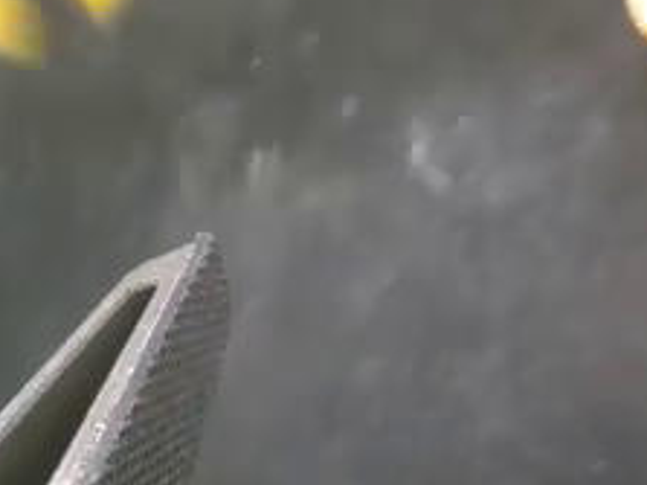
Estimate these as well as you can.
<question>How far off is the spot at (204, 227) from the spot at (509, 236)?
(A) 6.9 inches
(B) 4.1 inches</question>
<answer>(B) 4.1 inches</answer>
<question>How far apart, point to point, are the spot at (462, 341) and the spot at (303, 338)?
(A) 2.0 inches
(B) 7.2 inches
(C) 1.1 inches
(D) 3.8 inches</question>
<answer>(A) 2.0 inches</answer>
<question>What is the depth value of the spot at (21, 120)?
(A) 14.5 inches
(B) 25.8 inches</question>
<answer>(A) 14.5 inches</answer>
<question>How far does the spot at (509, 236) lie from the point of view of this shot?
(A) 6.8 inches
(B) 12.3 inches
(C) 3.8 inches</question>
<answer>(B) 12.3 inches</answer>
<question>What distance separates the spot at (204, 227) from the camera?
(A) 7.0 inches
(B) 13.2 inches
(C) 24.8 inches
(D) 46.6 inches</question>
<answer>(B) 13.2 inches</answer>
